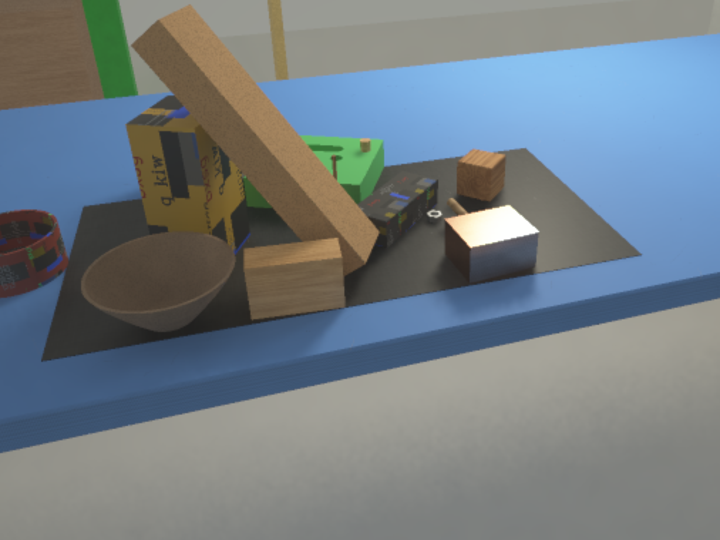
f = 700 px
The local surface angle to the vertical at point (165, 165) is 0°.
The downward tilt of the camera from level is 33°.
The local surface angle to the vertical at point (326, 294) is 0°.
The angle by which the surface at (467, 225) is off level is 0°.
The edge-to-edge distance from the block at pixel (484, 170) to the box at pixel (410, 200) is 2.9 centimeters.
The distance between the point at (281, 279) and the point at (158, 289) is 11.2 centimeters.
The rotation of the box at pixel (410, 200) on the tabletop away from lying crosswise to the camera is 57°.
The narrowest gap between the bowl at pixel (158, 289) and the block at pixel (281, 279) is 0.7 centimeters.
